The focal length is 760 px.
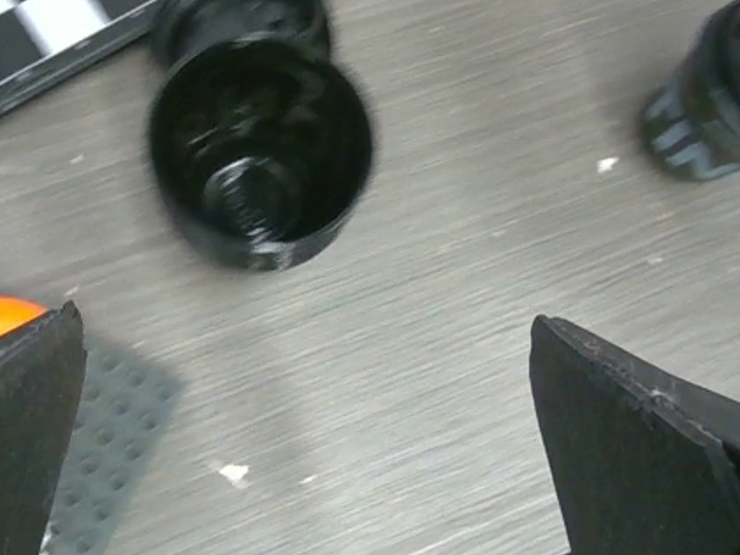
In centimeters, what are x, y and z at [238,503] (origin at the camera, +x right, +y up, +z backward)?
(-6.8, -11.5, -39.0)

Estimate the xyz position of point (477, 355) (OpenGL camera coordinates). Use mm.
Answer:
(59, -43, -428)

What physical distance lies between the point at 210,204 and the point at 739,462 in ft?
1.044

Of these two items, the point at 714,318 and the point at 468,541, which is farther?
the point at 714,318

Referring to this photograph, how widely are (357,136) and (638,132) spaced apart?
236mm

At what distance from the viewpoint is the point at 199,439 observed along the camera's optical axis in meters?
0.392

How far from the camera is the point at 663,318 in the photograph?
1.486 ft

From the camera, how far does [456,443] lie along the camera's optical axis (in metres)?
0.417

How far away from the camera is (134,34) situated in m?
0.402

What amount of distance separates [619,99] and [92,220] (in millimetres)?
323

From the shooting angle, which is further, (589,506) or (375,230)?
(375,230)

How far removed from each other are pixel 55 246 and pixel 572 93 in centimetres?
31.6

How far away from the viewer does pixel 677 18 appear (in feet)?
1.623

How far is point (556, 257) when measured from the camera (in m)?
0.447

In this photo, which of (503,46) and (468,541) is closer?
(468,541)

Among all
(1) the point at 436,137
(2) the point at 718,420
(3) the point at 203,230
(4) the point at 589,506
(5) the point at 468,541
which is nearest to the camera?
(2) the point at 718,420

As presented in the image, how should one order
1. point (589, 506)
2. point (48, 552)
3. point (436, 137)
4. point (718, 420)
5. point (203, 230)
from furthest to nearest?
point (436, 137), point (48, 552), point (203, 230), point (589, 506), point (718, 420)

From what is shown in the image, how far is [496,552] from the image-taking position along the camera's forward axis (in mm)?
410

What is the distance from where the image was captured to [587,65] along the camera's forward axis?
476mm

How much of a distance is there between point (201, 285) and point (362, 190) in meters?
0.147

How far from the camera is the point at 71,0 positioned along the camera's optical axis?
400 mm

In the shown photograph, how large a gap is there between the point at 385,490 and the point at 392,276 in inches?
4.51

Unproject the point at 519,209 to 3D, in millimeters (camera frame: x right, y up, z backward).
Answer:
(86, 40, -449)
